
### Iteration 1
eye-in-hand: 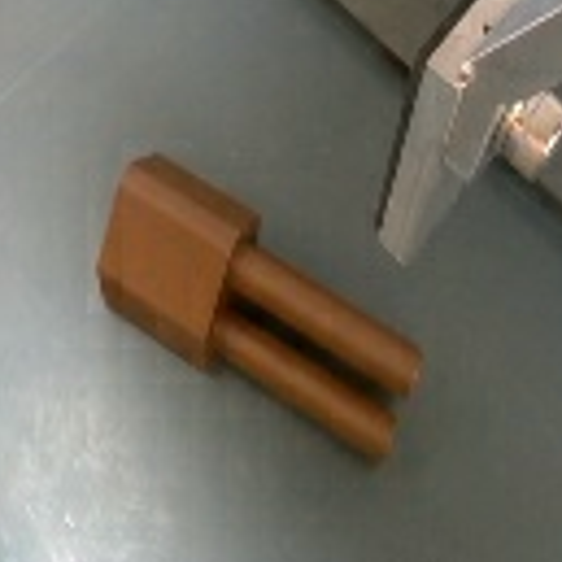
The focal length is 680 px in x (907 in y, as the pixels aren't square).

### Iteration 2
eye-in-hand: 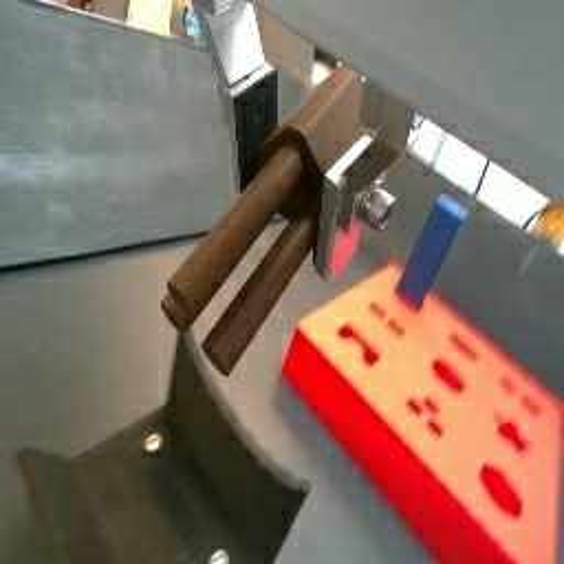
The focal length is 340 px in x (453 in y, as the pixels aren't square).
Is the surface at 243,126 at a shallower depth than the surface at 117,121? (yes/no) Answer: yes
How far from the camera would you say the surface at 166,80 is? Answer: The surface at 166,80 sits about 0.453m away.
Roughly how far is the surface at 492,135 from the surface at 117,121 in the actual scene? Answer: I get 0.420m.
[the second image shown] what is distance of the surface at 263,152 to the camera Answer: The surface at 263,152 sits about 0.134m away.
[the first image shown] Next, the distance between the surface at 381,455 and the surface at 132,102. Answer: 0.139m
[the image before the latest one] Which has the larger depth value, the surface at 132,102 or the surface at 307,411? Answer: My answer is the surface at 132,102.
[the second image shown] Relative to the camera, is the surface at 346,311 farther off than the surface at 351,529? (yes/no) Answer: yes
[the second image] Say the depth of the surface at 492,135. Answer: 0.061m or so.
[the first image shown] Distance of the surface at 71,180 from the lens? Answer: 0.251m or so.
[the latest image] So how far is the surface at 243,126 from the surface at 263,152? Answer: Somewhere around 0.011m.
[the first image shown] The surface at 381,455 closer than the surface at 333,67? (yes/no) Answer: yes
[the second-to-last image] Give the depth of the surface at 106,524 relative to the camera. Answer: Approximately 0.210m.
